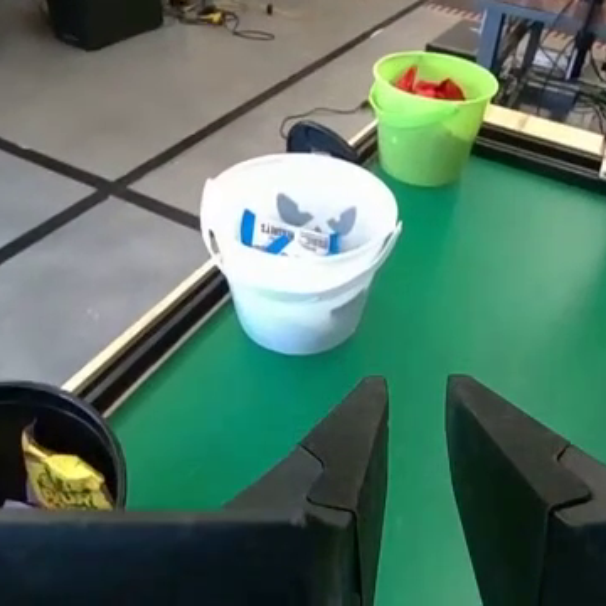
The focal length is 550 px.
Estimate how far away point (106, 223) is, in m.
1.953
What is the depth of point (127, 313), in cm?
163.7
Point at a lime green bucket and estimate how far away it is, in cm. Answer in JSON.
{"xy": [426, 127], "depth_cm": 60.6}
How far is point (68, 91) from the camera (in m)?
2.677
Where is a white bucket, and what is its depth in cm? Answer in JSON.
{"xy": [298, 295], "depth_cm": 39.4}
